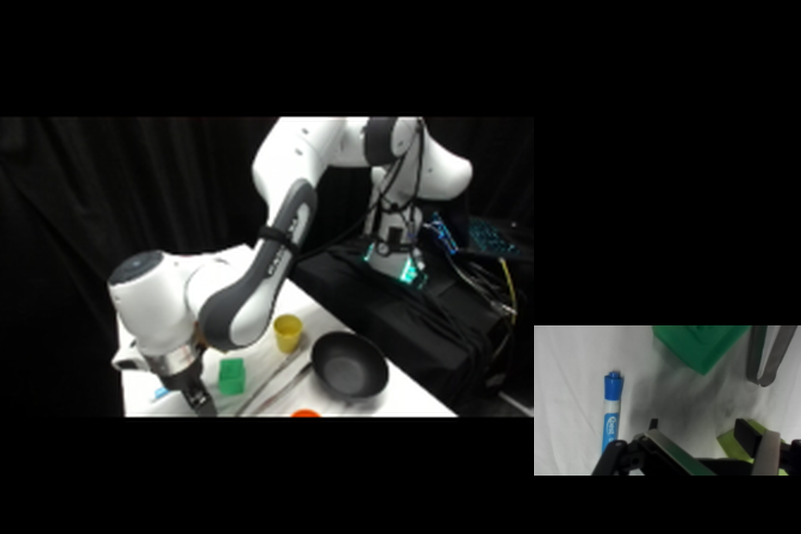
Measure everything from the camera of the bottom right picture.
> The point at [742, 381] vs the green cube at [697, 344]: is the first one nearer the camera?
no
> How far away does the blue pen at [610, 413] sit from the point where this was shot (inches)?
6.3 inches
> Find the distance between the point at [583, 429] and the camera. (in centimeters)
18.0 centimeters
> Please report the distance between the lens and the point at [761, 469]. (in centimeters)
7.1 centimeters
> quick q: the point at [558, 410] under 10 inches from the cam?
yes
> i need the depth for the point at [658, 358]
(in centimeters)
16.2 centimeters
